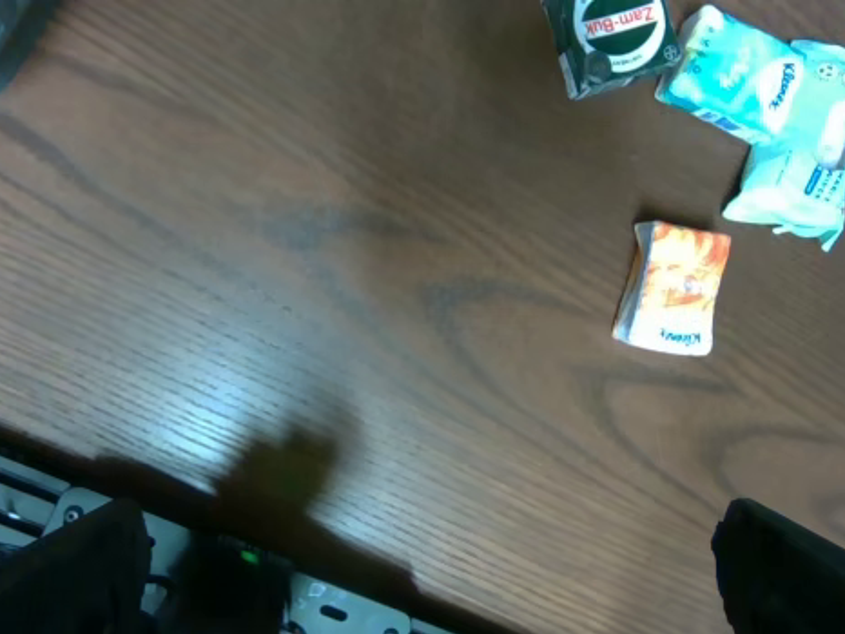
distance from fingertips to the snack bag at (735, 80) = 349 millimeters
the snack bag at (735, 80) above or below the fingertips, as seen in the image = Above
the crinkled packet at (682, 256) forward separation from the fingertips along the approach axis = 250 millimeters
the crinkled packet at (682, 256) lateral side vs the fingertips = Right
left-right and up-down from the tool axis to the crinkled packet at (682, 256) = Right: 147 millimeters, down: 39 millimeters
